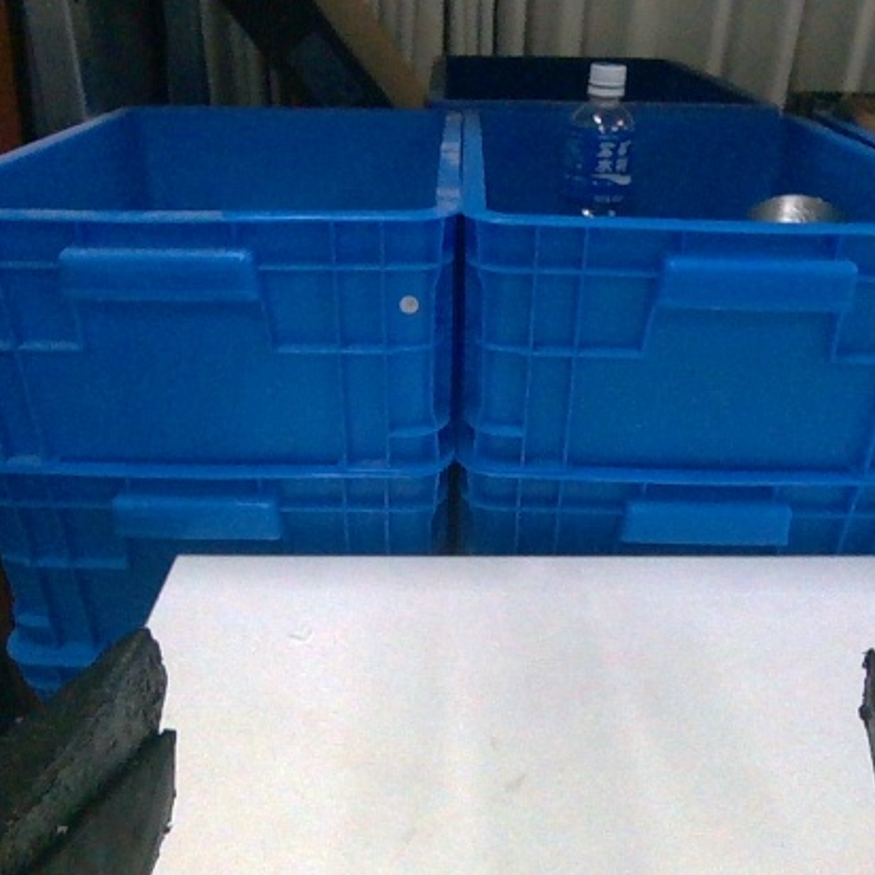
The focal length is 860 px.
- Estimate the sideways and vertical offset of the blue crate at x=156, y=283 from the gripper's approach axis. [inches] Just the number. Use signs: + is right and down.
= -6, 3
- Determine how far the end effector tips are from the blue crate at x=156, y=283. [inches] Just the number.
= 16
